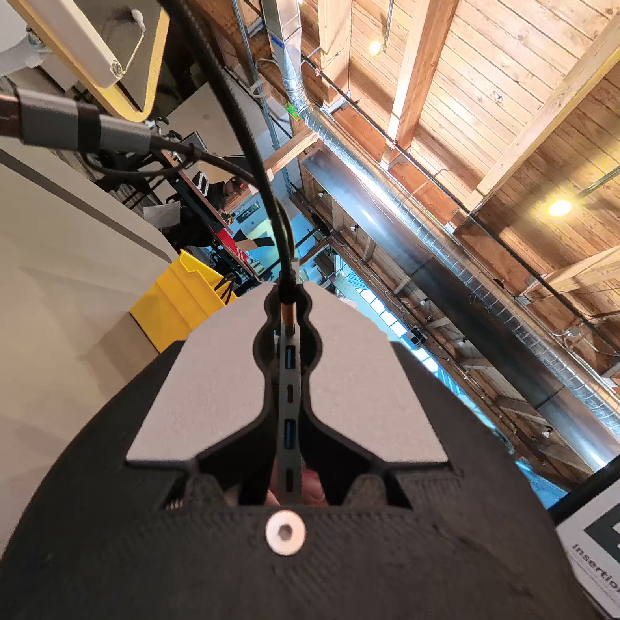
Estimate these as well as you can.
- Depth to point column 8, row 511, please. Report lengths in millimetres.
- Approximately 137 millimetres.
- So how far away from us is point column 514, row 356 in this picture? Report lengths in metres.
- Approximately 4.292 metres.
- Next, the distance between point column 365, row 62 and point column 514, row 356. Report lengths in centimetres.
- Approximately 414.2 centimetres.
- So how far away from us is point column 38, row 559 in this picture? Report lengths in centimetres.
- Approximately 4.6 centimetres.
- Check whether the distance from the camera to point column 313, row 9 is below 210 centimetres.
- Nope.
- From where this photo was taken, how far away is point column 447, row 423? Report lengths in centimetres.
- Approximately 7.2 centimetres.
